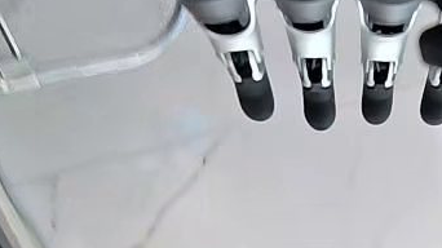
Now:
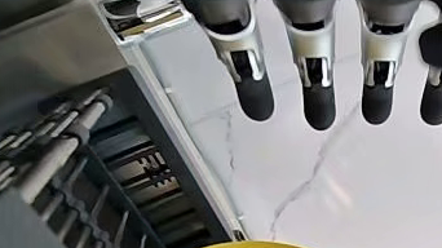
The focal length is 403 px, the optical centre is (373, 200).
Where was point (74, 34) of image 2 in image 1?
out of view
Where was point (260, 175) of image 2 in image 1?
[85, 235]
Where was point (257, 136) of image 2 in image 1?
[85, 197]
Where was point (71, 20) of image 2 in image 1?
out of view
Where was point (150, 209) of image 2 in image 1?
out of view
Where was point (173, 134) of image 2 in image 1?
out of view
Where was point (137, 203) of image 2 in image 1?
out of view
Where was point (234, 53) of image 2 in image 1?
on the gripper
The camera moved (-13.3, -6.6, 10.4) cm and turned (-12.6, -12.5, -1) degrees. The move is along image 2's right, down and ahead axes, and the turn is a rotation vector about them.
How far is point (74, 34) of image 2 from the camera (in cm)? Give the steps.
Match in image 1: out of view, so can't triangulate
Estimated depth ≈ 35.5 cm
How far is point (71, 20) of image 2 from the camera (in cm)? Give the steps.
Match in image 1: out of view, so can't triangulate
Estimated depth ≈ 35.0 cm
